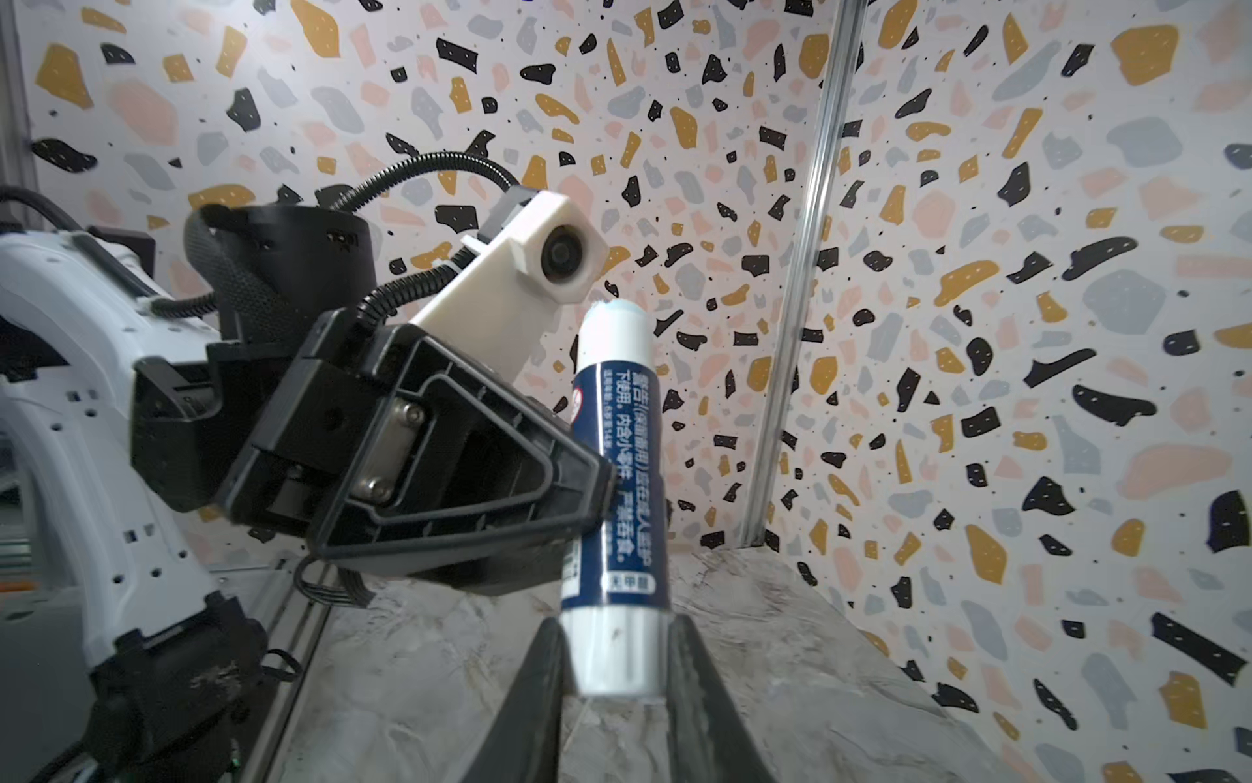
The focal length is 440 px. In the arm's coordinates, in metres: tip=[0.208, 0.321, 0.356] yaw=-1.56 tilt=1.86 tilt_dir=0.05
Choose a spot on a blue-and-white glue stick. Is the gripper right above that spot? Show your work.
Blue-and-white glue stick: at (615, 580)
Where the gripper would land: (611, 638)
Gap right in the picture ≈ -0.001 m
Gap up in the picture ≈ -0.001 m
Picture right, in the arm's axes = (cos(yaw), sin(yaw)) = (cos(-1.56), sin(-1.56)) = (0.011, -1.000)
Picture up, in the arm's axes = (-sin(yaw), cos(yaw)) = (1.000, 0.011)
Move = gap right × picture right + gap up × picture up = -0.001 × (0.011, -1.000) + (-0.001) × (1.000, 0.011) = (-0.001, 0.001) m
Target = tip + move = (0.208, 0.321) + (-0.001, 0.001) = (0.207, 0.322) m
Distance to move = √((-0.001)² + 0.001²) = 0.001 m
Lined up (within 0.02 m)? 0.001 < 0.02, so yes
